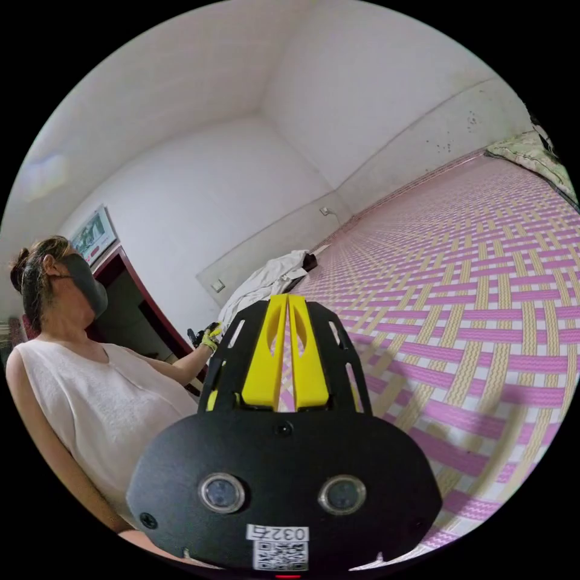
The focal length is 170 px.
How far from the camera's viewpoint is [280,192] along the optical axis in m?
1.641

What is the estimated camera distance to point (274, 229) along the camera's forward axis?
1.624 meters

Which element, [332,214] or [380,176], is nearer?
[380,176]

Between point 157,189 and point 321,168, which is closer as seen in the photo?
point 157,189

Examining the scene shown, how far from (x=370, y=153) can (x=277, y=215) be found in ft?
3.748

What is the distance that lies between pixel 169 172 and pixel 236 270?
1.379m

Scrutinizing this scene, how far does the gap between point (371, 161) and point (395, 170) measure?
0.256 meters

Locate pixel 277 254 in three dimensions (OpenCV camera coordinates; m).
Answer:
(-0.136, -0.422, 1.634)

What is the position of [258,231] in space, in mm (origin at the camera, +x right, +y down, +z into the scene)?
(-318, -645, 1579)

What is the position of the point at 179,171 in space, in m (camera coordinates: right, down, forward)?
(-1.195, -1.344, 1.295)

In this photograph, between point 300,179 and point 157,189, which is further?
point 300,179

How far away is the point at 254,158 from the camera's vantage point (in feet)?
5.078

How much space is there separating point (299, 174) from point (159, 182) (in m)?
1.582

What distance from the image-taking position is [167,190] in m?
1.277

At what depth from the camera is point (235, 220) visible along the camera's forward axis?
4.958ft

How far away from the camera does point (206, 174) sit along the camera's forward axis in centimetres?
139.5

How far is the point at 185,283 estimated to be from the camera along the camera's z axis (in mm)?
1395

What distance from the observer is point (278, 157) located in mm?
1636

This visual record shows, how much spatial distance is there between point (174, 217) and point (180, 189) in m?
0.328

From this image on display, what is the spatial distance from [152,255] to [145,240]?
0.612 ft

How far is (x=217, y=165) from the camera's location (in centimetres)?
142.5
